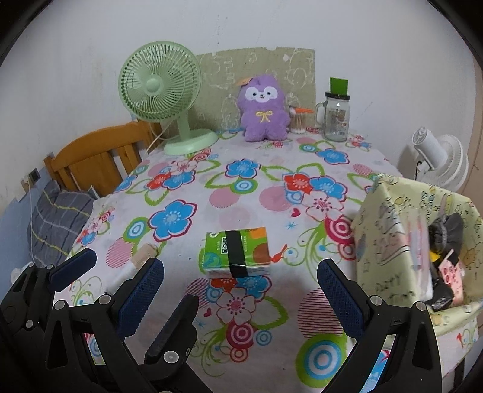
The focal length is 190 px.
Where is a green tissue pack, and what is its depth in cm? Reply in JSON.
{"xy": [237, 252], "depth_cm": 19.9}
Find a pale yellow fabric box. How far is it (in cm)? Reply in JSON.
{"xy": [389, 230], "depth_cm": 11.3}
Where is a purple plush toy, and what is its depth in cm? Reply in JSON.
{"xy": [264, 110], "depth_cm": 45.1}
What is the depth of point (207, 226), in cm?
26.9
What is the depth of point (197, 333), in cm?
15.4
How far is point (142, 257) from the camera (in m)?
0.214
